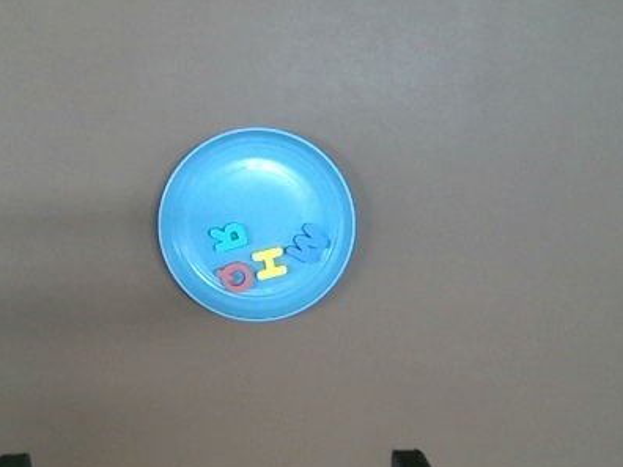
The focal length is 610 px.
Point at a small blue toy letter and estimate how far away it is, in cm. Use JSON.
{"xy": [310, 242], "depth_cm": 62.7}
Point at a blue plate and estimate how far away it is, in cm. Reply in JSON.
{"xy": [255, 208], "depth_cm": 62.5}
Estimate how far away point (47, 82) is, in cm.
61.1
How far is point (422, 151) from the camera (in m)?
0.620
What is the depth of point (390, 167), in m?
0.624
